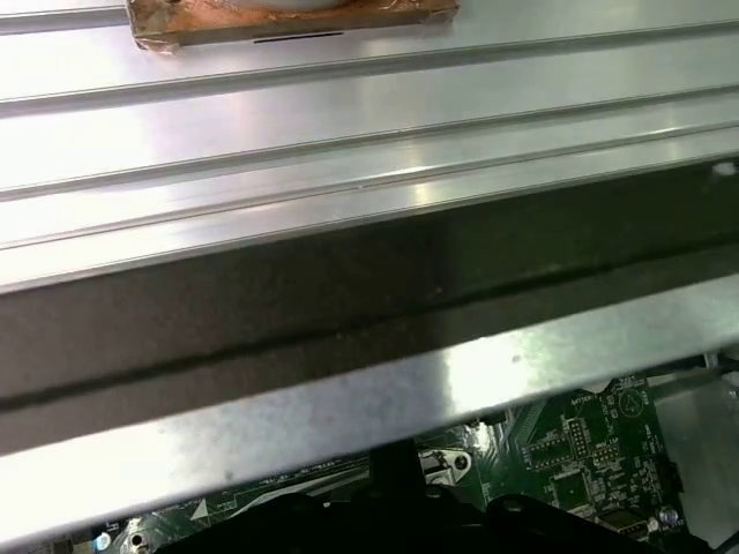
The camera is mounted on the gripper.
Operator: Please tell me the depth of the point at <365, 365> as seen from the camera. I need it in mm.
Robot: 38 mm
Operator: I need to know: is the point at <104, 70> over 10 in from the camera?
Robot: No
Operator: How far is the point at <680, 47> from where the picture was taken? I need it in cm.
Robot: 25.2 cm
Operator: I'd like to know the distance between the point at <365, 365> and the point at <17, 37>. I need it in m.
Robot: 0.249 m
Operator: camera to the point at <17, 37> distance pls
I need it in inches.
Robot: 7.8 in
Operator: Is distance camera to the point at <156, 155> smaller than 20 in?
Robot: Yes
